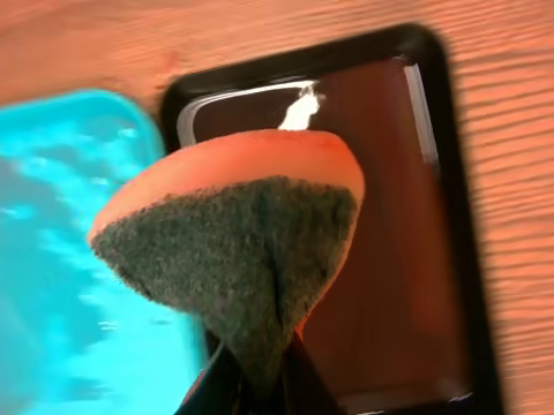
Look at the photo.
<question>What's the z-distance of the spot at pixel (x=238, y=31) from the camera? Measure in inches. Roughly is fine. Digits only.</question>
<answer>11</answer>
<question>Guess how far the spot at pixel (x=477, y=75) is from the lens. Measure in inches. Roughly is fine. Digits only.</question>
<answer>10</answer>
<question>How far into the scene is the spot at pixel (x=443, y=22), counting from the camera? Measure in inches. Roughly is fine. Digits only.</question>
<answer>10</answer>
<question>Can you tell how far the spot at pixel (x=194, y=299) is from the camera? Measure in inches. Roughly is fine. Digits only.</question>
<answer>3</answer>
<question>Can you tell me which is farther away, the spot at pixel (x=267, y=291) or the spot at pixel (x=60, y=391)?</question>
<answer>spot at pixel (x=60, y=391)</answer>
<question>Estimate the true distance between the spot at pixel (x=267, y=291) and the spot at pixel (x=60, y=391). Measure in inches. Roughly is fine. Digits only.</question>
<answer>12</answer>
<question>Tell me the distance from the viewpoint to the spot at pixel (x=212, y=294). Measure in inches. Roughly is fine. Digits only.</question>
<answer>3</answer>
<question>What's the 3D distance the spot at pixel (x=477, y=75) to the spot at pixel (x=238, y=31)? Measure in inches. Roughly is fine. Digits only.</question>
<answer>7</answer>
